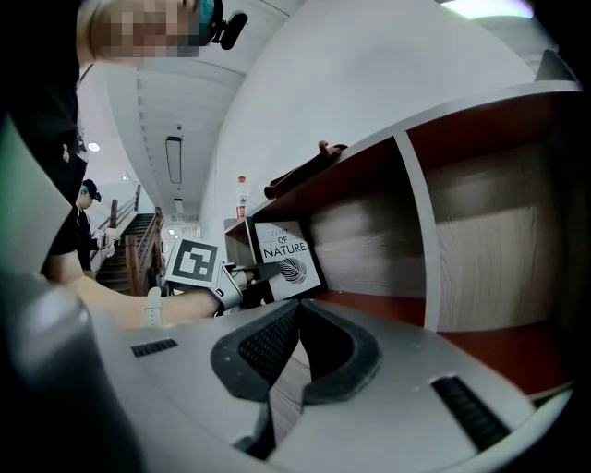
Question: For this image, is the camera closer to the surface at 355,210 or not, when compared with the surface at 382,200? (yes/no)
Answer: no

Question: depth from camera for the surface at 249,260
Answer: The distance between the lens and the surface at 249,260 is 60.8cm.

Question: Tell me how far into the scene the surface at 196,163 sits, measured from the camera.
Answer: From the lens, the surface at 196,163 is about 200.3cm away.

